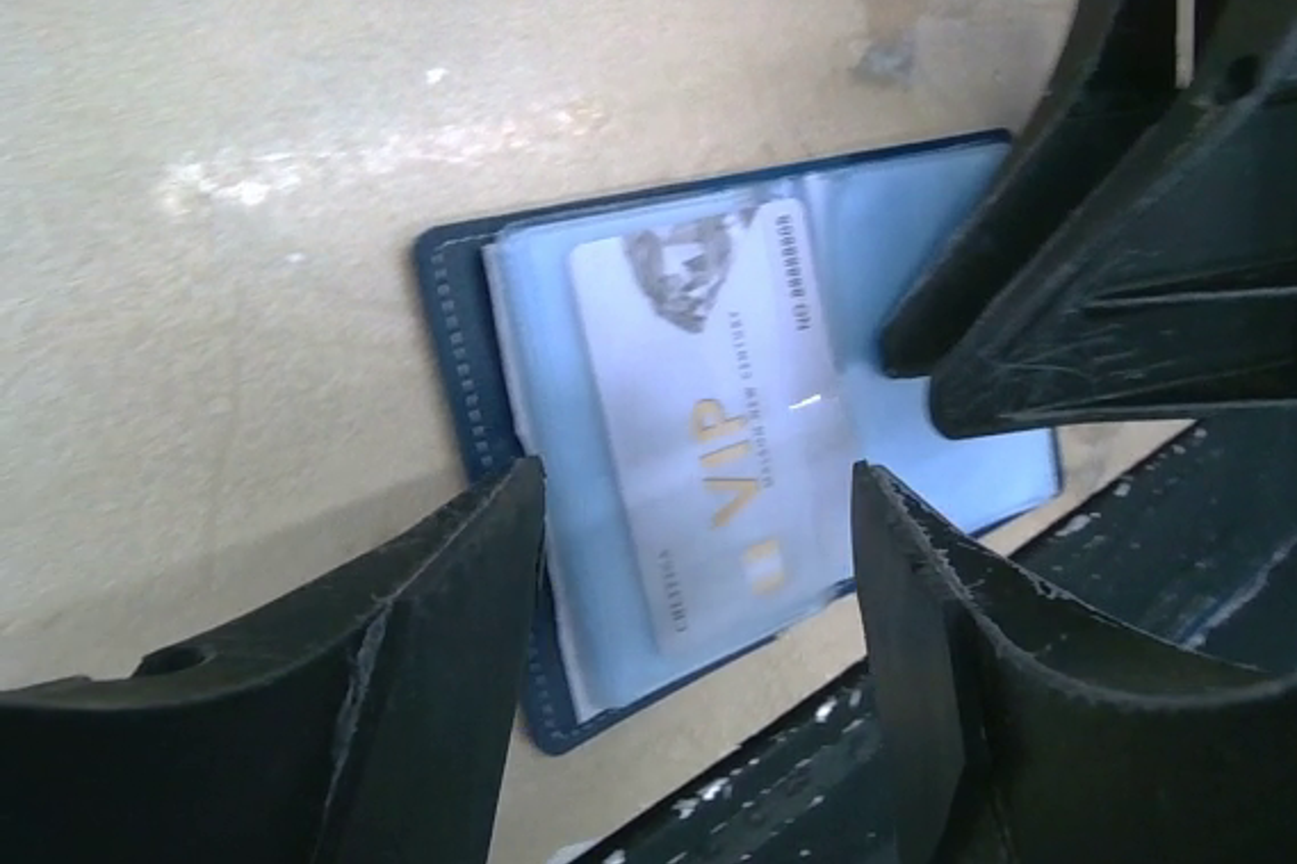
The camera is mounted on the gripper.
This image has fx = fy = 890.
(1) If an object at the centre and the card holder @ (874, 213) were listed from right to left, would the card holder @ (874, 213) be listed before or after the centre object?
Options: before | after
Solution: before
(2) Swinging the camera to the left, is the card holder @ (874, 213) lost from view earlier or later than the middle of the current shot?
Options: earlier | later
Solution: earlier
